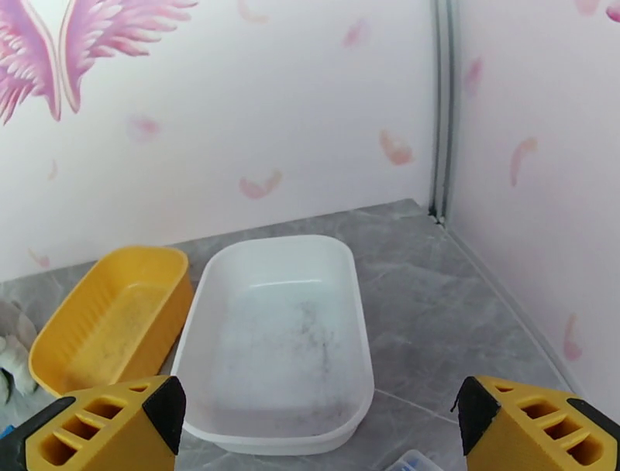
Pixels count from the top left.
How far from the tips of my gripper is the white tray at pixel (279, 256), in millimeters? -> 305
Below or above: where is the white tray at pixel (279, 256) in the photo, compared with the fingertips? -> above
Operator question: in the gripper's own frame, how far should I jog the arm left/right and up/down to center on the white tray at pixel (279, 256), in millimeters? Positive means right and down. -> [-48, 113]
